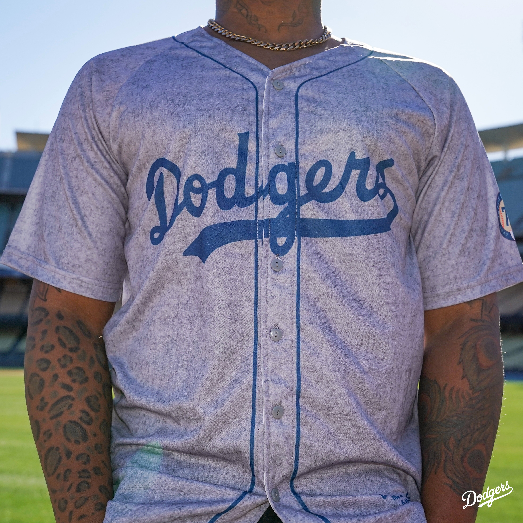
Relative to the camera, the button placket @ (279, 302) sits at a depth of 1.3 metres.
The circular embroidered patch @ (503, 219) lies at roughly 1.4 metres from the camera.
Measured from the camera, the point at (352, 261) is 1.3 metres away.
The range from the camera to the point at (391, 238) is 1.3 metres.
